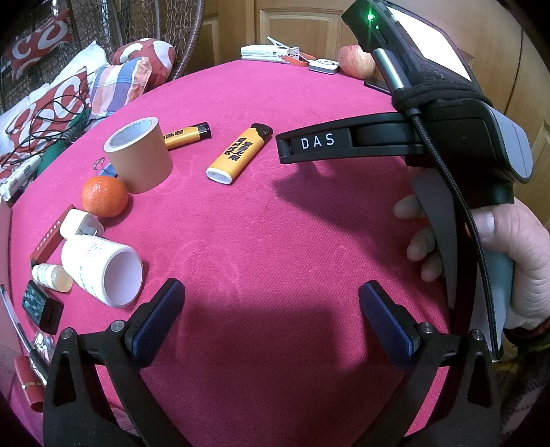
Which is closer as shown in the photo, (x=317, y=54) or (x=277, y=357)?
(x=277, y=357)

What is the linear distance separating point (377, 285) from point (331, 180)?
0.095 m

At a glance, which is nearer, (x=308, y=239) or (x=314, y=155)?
(x=314, y=155)

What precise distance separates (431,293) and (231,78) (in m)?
0.445

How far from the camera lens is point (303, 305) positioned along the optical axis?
0.364ft

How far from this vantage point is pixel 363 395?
0.079 metres

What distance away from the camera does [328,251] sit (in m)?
0.129

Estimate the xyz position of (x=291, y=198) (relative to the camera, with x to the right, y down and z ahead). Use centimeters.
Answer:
(1.4, -2.1, 15.3)

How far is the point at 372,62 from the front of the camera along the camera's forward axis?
12.15 inches

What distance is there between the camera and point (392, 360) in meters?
0.065

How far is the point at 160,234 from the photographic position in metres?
0.135

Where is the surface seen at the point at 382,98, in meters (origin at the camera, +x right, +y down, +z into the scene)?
(0.196, -0.227, 0.290)

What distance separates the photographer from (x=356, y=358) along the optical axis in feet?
0.304

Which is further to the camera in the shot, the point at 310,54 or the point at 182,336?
the point at 310,54

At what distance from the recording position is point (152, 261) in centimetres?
12.3

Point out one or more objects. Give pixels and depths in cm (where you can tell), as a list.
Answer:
- brown tape roll [138, 155]: 13.1 cm
- small bottle [52, 277]
- small yellow lighter [186, 132]: 18.8 cm
- black box [41, 306]
- large yellow lighter [237, 155]: 16.2 cm
- pink tablecloth [275, 241]: 13.4 cm

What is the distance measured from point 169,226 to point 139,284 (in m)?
0.048

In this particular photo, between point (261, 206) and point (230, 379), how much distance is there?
0.113 meters
